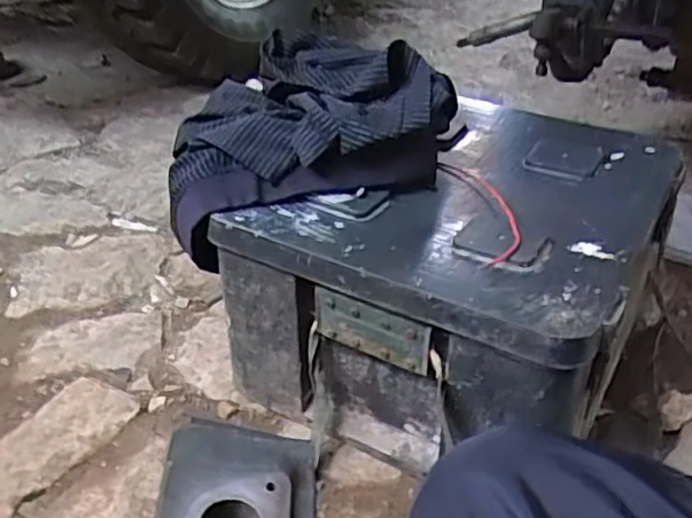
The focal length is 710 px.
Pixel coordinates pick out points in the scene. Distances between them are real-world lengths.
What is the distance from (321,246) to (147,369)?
1.100ft

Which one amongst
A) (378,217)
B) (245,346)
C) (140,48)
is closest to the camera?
(378,217)

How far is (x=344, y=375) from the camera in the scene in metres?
0.69

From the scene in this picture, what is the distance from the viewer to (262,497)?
1.410 ft

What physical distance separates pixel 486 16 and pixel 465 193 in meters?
1.75

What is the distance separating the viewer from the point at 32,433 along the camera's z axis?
708 millimetres

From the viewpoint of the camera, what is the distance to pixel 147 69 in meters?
1.61

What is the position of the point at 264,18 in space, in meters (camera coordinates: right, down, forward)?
(-0.180, -0.531, 1.569)

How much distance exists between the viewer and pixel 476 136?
0.76 m

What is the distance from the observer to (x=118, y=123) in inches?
55.00

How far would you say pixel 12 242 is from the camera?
1049mm

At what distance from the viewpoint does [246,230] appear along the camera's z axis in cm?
61.9

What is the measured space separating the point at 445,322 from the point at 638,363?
1.268 ft

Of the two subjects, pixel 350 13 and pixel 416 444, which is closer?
pixel 416 444

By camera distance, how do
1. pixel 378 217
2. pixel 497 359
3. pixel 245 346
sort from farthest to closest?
pixel 245 346 > pixel 378 217 > pixel 497 359

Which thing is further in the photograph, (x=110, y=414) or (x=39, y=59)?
(x=39, y=59)

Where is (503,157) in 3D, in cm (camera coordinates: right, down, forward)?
(16.4, -10.6, 73.1)

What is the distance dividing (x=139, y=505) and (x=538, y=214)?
446 mm

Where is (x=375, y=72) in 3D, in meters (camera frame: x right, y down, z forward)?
(0.029, -0.183, 0.693)

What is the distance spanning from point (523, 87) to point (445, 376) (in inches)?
47.83

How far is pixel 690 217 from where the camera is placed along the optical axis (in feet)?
3.35

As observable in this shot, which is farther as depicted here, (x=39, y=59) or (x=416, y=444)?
(x=39, y=59)

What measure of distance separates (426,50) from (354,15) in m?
0.27
